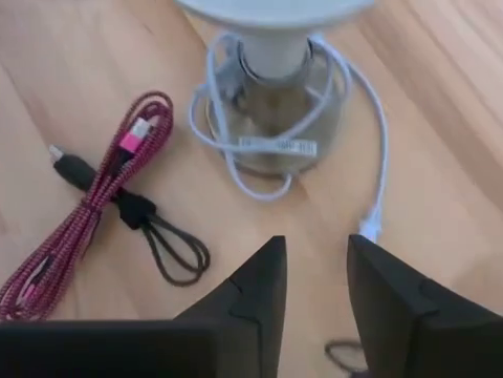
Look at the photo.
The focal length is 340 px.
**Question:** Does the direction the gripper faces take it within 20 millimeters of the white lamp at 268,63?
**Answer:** no

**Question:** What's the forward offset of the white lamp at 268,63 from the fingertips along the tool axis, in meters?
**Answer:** 0.084 meters

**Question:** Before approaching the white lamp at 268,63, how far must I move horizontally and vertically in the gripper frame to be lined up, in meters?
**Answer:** left by 0.021 meters and up by 0.056 meters

